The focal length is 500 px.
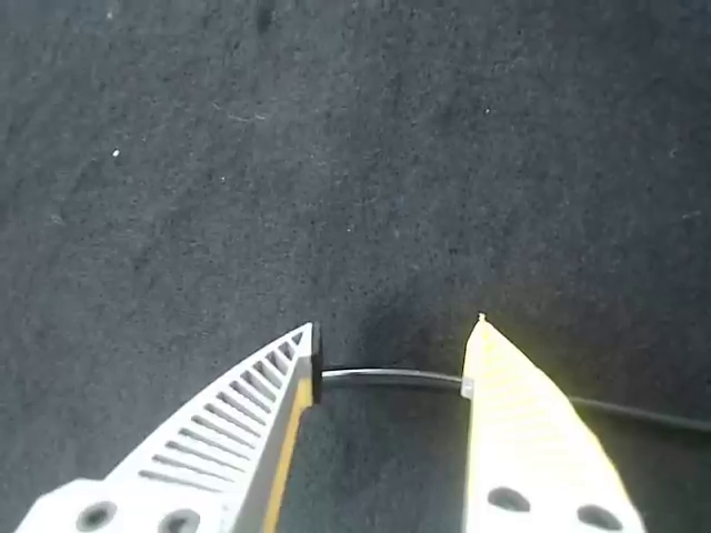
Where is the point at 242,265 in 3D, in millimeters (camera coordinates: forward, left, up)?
(150, 30, -2)

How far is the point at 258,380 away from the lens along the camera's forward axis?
10.3cm

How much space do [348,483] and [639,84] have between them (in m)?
0.129

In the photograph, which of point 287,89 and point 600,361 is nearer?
point 600,361

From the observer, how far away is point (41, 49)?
0.170m

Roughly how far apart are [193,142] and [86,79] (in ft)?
0.150

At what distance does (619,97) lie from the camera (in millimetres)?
129

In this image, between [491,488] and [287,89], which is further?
[287,89]

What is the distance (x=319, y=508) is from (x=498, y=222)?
0.092m

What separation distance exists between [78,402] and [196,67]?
112 millimetres

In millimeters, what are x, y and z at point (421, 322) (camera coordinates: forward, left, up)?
(137, -21, -17)

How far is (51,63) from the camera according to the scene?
0.169 metres

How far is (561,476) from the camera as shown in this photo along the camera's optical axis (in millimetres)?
79

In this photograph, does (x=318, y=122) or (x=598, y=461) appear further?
(x=318, y=122)

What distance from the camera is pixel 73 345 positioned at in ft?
0.532

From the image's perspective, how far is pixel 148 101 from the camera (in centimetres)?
16.0

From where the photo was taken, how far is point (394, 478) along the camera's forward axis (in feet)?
0.449
